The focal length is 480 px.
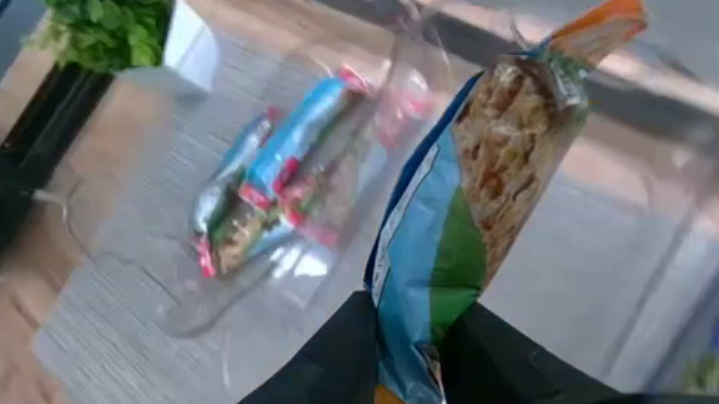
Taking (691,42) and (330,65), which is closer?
(691,42)

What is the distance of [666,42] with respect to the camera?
322 millimetres

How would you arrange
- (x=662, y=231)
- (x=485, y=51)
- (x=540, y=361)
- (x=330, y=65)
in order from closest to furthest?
(x=540, y=361) < (x=662, y=231) < (x=485, y=51) < (x=330, y=65)

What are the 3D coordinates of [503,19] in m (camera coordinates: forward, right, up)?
(0.371, 0.109, 0.138)

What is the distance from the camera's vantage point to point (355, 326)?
3.24 inches

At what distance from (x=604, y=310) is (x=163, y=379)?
13.50 inches

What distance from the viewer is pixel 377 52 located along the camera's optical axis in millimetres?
408

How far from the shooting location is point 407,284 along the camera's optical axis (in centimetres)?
8.5

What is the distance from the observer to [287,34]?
1.485 ft

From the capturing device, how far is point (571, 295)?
29.9cm

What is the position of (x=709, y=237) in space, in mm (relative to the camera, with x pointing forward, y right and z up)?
(280, 207, -21)

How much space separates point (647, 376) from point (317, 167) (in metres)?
0.259

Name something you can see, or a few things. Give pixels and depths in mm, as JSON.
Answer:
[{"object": "green-and-tan granola bar", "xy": [471, 240], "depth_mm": 83}]

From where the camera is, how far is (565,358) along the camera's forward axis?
289mm

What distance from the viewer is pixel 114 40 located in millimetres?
370

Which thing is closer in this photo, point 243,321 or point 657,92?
point 657,92

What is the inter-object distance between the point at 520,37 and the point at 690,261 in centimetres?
19.1

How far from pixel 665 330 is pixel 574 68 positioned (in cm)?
25.4
